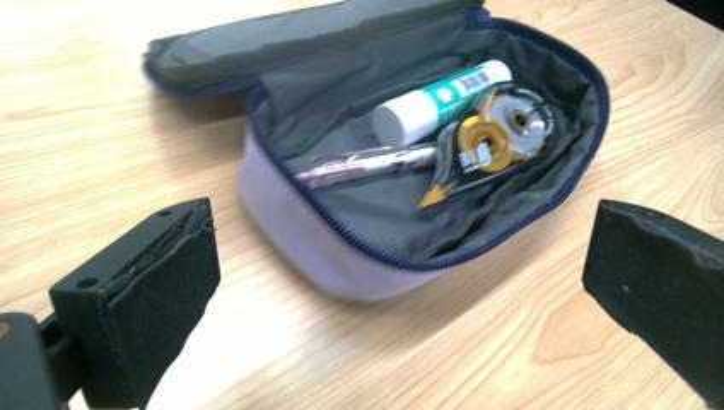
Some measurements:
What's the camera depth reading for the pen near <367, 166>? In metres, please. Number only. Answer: 0.188
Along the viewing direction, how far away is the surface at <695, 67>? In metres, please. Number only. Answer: 0.346
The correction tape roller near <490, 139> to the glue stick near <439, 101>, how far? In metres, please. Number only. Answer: 0.035
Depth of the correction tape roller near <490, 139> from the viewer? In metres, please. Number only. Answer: 0.193
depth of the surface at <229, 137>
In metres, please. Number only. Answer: 0.200
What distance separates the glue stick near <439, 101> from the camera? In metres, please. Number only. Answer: 0.204
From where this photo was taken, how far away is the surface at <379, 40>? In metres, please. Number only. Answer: 0.218
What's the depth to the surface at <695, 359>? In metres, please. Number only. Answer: 0.064
